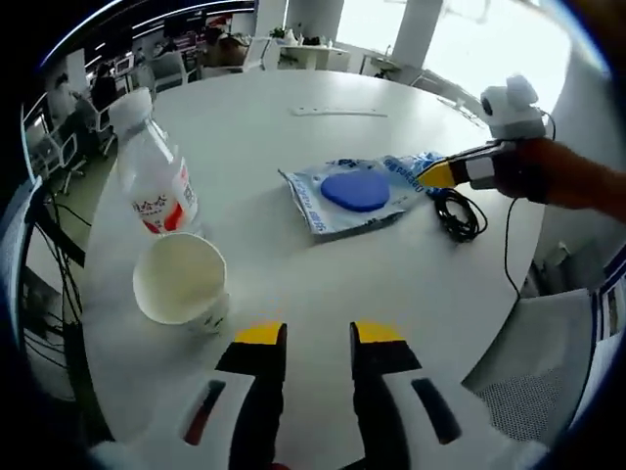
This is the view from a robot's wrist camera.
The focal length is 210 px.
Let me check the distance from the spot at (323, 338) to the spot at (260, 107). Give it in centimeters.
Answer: 50.6
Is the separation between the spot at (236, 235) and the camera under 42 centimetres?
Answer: Yes.
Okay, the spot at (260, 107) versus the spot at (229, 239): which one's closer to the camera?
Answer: spot at (229, 239)
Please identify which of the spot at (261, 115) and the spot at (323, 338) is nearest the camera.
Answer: spot at (323, 338)
